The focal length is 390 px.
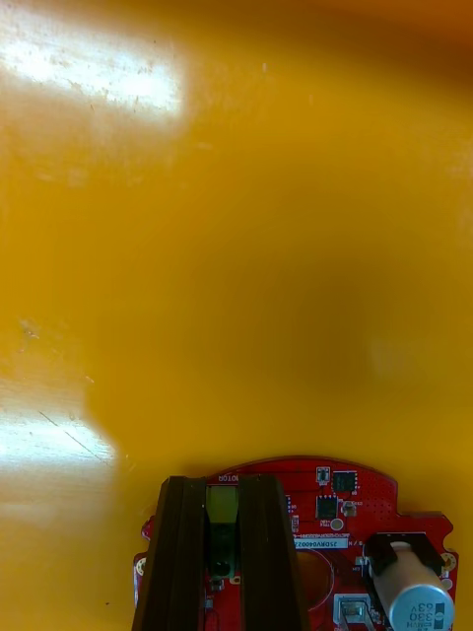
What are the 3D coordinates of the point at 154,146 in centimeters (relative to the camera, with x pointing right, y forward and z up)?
(-1.5, 7.9, 3.3)

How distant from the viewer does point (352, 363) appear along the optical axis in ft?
0.31

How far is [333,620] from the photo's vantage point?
10.6 centimetres

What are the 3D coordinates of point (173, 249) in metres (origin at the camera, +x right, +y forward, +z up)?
(-0.012, 0.086, 0.012)

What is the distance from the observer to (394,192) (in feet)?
0.27

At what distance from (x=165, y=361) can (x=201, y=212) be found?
0.04 m

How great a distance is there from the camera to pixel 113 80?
7.5cm

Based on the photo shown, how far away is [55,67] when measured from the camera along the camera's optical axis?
0.244 feet

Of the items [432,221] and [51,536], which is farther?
[51,536]

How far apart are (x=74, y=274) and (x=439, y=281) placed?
0.08m

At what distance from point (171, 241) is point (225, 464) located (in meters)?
0.06

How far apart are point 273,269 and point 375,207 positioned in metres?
0.03

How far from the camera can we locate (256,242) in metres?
0.09

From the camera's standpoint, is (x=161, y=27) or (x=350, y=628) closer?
(x=161, y=27)

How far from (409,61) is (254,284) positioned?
5.4 cm

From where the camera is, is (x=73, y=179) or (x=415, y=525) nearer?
(x=73, y=179)

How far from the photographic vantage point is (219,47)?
7.4 cm

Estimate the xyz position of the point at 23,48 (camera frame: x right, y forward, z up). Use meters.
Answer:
(-0.039, 0.073, 0.049)

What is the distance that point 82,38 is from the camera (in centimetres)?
7.3

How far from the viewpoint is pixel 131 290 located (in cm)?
8.8

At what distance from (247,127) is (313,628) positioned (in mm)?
132
